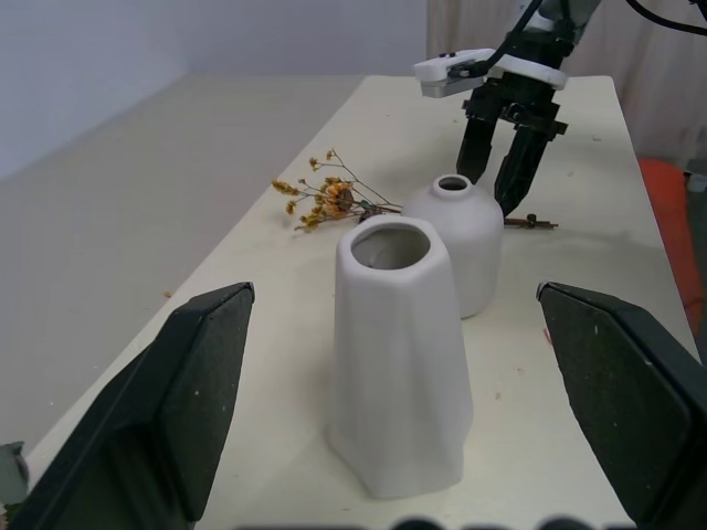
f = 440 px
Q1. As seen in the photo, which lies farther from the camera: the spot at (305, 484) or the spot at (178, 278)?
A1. the spot at (178, 278)

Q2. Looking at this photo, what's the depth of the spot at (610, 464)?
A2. 0.076 m

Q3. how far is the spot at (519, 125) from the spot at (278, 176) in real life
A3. 0.282 m

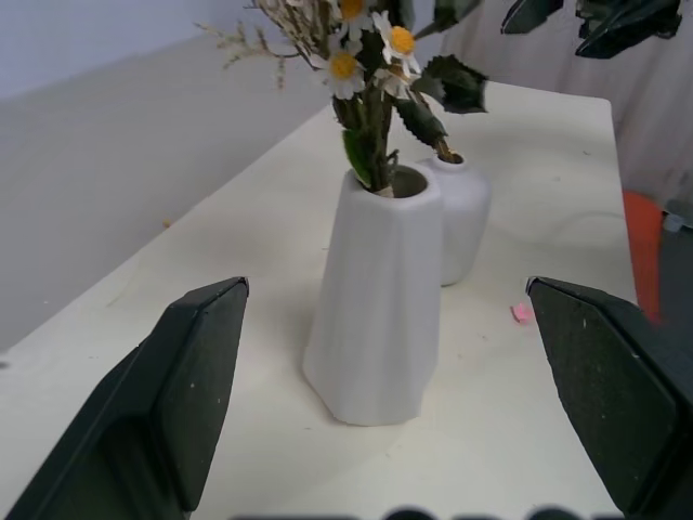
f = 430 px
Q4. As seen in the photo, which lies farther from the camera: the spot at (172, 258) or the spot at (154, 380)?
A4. the spot at (172, 258)

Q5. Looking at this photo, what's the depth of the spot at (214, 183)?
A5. 0.440 m

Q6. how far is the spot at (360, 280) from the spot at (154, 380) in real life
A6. 0.131 m

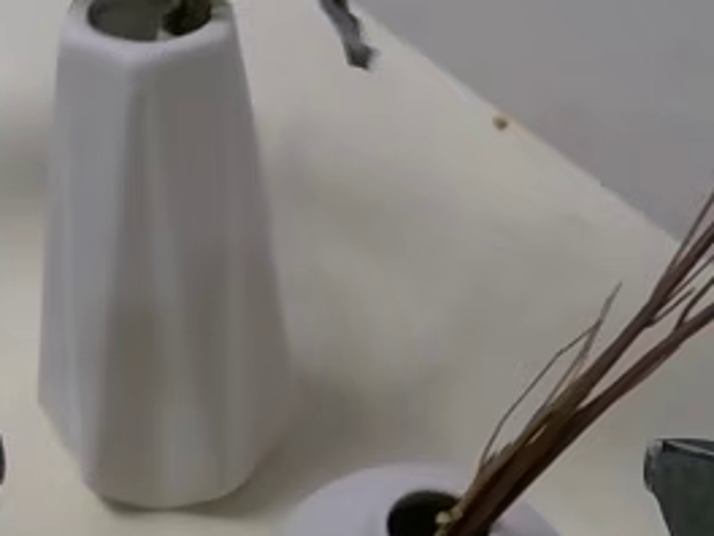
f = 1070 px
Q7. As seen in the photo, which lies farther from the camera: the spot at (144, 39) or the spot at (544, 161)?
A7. the spot at (544, 161)

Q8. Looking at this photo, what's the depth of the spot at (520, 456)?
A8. 0.201 m

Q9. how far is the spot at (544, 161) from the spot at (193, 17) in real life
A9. 0.273 m

